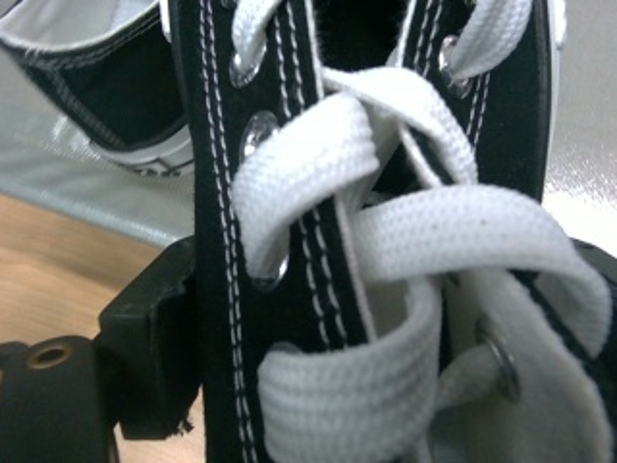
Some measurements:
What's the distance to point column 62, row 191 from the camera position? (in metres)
0.196 m

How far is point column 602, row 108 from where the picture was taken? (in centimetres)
32.7 cm

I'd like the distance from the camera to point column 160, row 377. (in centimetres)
6.6 cm

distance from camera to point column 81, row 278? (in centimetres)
41.3 cm

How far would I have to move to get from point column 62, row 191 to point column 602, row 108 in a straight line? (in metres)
0.386 m

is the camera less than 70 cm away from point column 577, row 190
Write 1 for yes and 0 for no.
1

